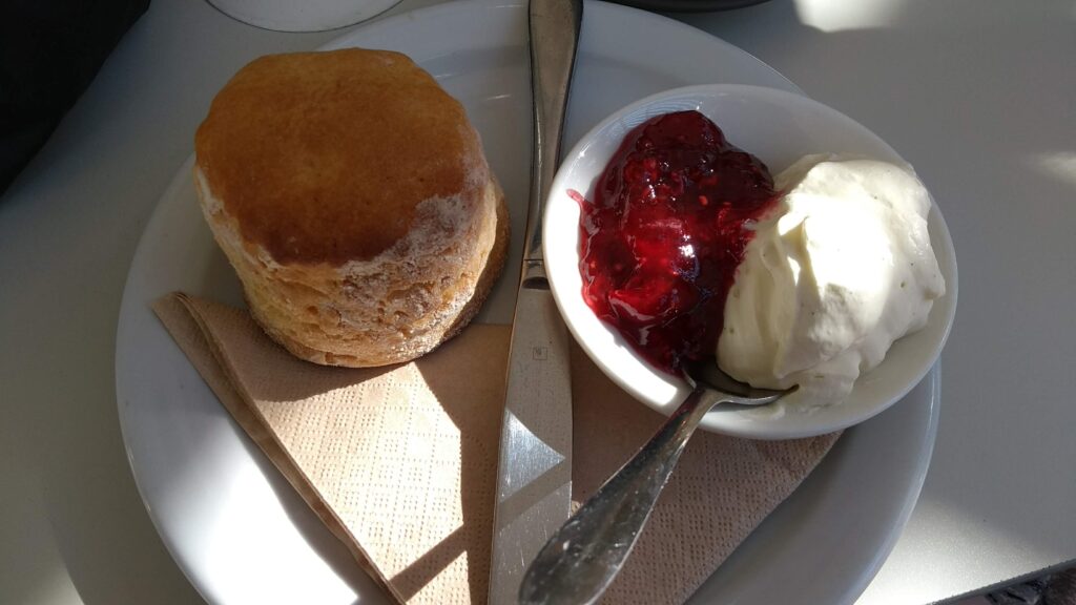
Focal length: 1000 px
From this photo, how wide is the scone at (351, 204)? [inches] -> 2.7 in.
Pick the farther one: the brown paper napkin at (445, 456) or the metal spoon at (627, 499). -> The brown paper napkin.
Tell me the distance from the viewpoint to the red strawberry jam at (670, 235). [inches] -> 10.1 in.
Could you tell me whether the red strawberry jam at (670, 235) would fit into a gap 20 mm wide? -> Nope.
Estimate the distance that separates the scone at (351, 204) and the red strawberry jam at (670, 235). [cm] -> 8.1 cm.
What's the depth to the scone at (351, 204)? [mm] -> 242 mm.
